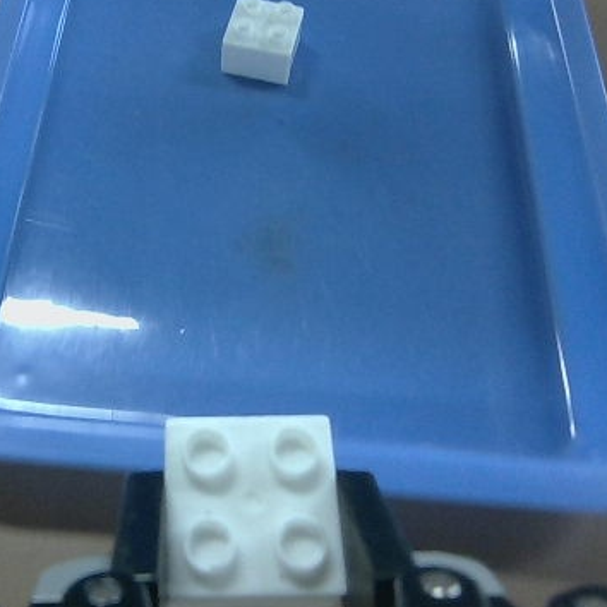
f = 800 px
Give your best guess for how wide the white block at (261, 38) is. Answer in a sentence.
I'd estimate 3.3 cm.
